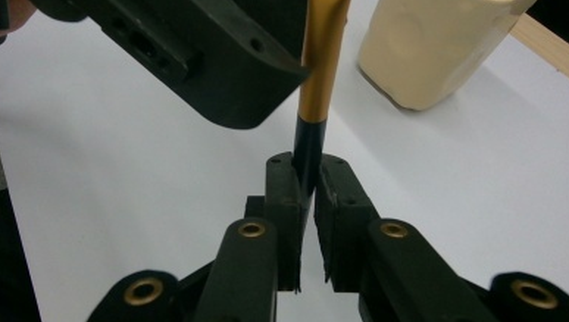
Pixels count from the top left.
Prompt: Identify the one closer to the camera: the spot at (124, 231) or the spot at (268, 27).
[1] the spot at (268, 27)
[2] the spot at (124, 231)
Response: 1

Prompt: I want the one farther from the camera, the spot at (16, 202) or the spot at (553, 19).
[1] the spot at (553, 19)
[2] the spot at (16, 202)
Response: 1

Prompt: Depth estimate for the spot at (2, 318), please.
[1] 204 mm
[2] 344 mm
Response: 1

Prompt: how far is the spot at (440, 249) from the spot at (2, 318) in real life
[1] 62 mm
[2] 29 mm
[3] 296 mm
[4] 136 mm
Response: 3

